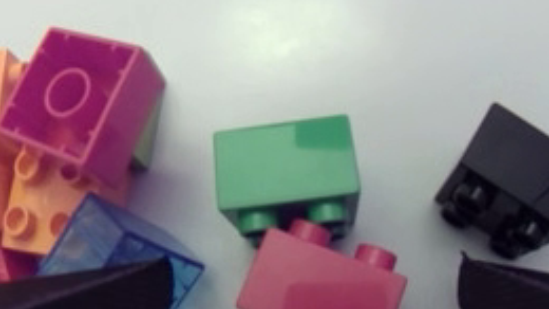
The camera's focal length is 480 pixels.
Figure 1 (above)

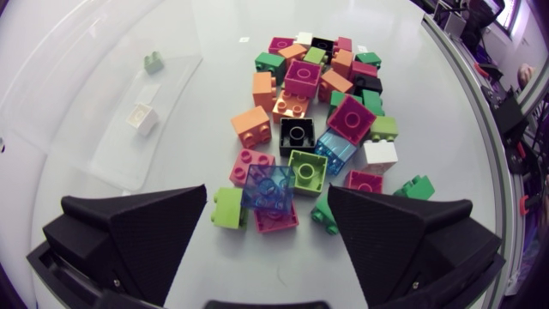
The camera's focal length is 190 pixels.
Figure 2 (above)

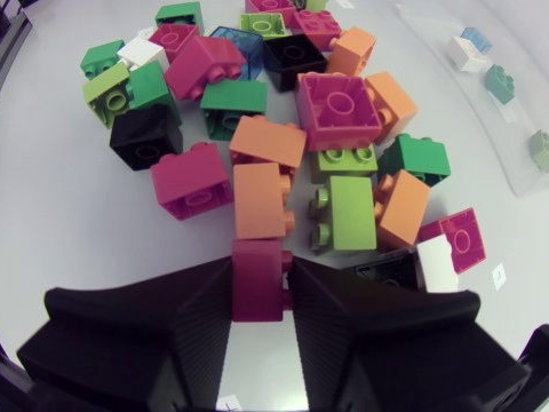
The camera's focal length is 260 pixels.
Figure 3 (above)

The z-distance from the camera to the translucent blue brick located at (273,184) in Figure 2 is 0.13 m.
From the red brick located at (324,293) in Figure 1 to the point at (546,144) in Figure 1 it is 0.06 m.
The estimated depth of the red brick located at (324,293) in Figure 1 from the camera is 0.09 m.
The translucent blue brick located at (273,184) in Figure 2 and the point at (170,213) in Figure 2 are 0.08 m apart.
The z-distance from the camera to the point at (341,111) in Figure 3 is 0.12 m.
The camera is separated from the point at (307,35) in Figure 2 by 0.23 m.
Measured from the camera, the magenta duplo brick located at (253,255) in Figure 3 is 0.10 m away.
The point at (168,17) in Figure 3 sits 0.14 m from the camera.
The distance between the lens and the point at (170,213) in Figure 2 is 0.06 m.
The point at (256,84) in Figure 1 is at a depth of 0.15 m.
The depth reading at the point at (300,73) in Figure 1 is 0.15 m.
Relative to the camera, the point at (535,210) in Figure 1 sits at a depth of 0.09 m.
